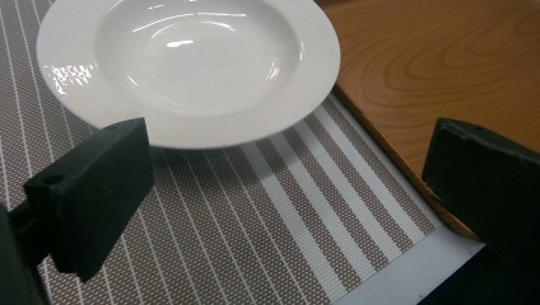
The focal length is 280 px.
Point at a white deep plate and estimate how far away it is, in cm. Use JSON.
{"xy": [218, 66], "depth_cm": 22.8}
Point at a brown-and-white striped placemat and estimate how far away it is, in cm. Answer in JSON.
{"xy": [274, 219], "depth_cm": 17.4}
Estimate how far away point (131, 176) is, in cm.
7.6
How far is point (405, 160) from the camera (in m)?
0.197
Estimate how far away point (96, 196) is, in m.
0.064
